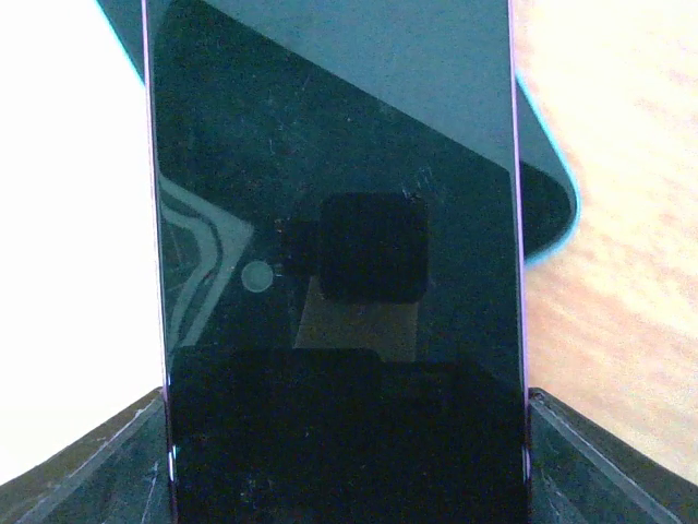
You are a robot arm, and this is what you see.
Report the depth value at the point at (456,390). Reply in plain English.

The range from the camera to the point at (456,390) is 8.4 cm.

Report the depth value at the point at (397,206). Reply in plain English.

The range from the camera to the point at (397,206) is 8.5 cm.

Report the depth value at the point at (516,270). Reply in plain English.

The range from the camera to the point at (516,270) is 8.5 cm.

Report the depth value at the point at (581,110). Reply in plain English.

The range from the camera to the point at (581,110) is 9.6 cm.

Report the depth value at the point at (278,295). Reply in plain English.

The range from the camera to the point at (278,295) is 8.5 cm.

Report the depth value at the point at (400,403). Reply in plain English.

The range from the camera to the point at (400,403) is 8.4 cm.

